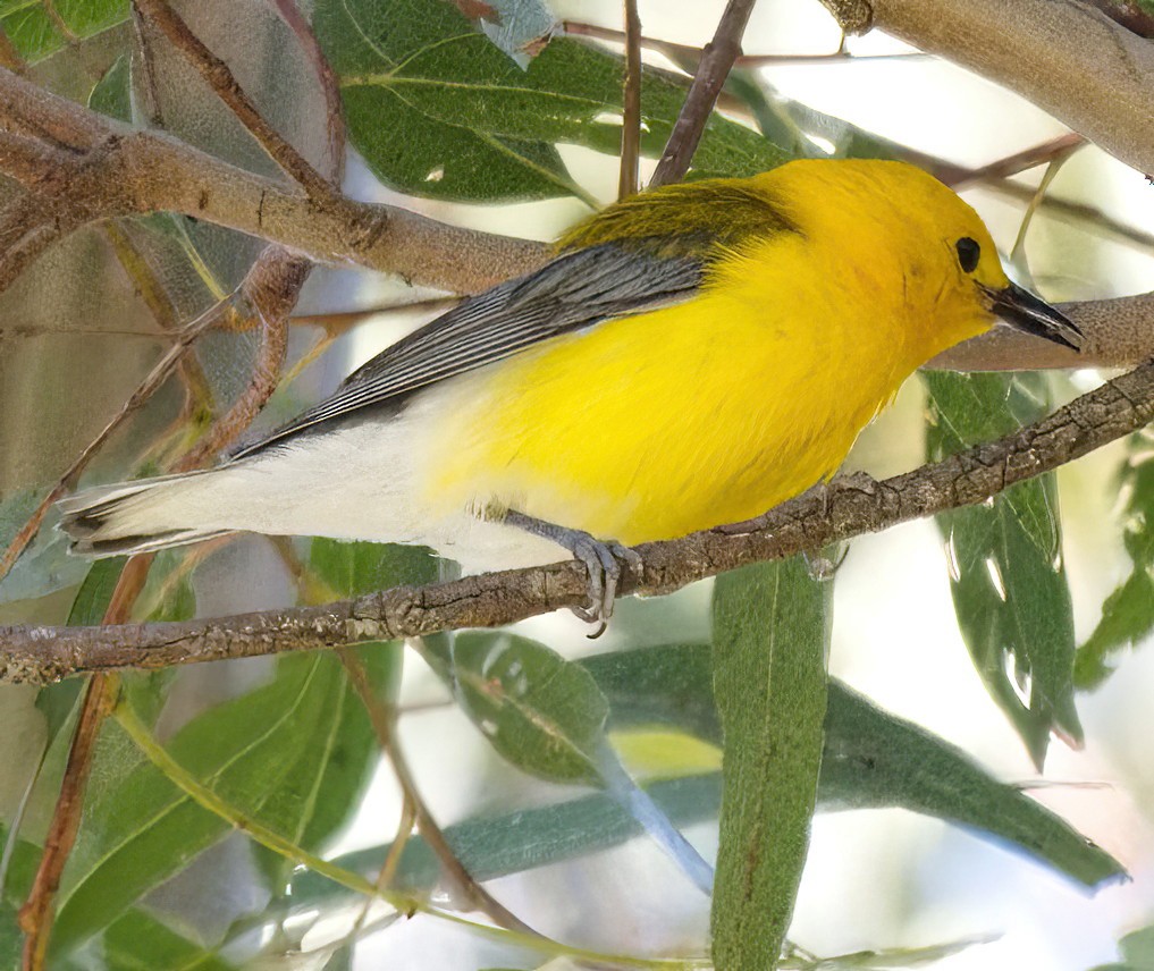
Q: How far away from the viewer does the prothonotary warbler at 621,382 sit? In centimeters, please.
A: approximately 25.2 cm
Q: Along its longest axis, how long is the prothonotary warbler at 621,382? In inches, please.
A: approximately 4.7 in
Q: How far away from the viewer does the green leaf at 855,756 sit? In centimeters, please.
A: approximately 30.8 cm
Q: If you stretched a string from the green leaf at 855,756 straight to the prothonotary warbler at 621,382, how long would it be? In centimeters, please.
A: approximately 8.3 cm
